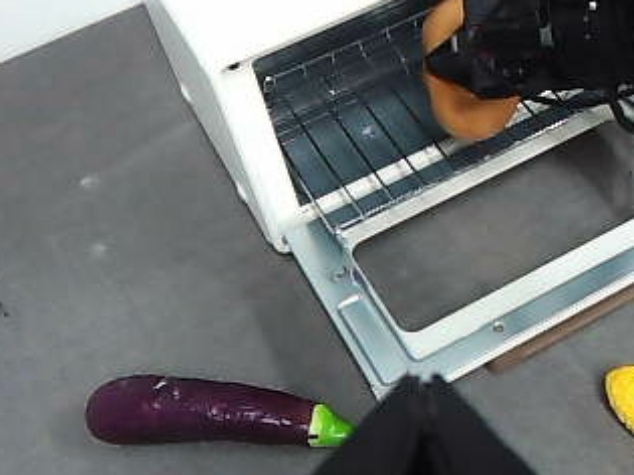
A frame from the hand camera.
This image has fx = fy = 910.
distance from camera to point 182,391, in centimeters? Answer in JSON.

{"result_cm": 57.6}

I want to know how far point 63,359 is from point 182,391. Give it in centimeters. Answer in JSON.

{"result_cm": 12.4}

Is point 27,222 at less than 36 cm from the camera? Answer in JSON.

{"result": false}

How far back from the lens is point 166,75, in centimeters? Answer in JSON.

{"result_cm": 82.5}

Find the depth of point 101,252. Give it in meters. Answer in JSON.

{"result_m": 0.712}

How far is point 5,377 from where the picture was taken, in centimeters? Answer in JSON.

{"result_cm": 65.9}

